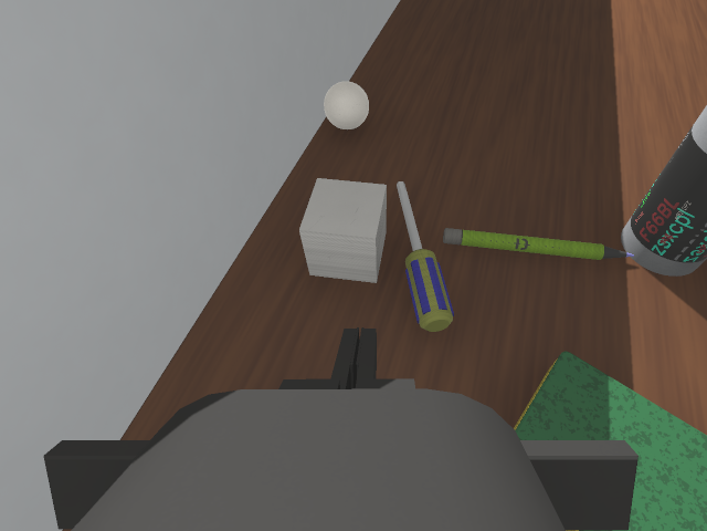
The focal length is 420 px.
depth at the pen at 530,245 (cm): 28.0
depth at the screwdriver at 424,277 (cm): 25.6
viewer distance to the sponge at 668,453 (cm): 18.5
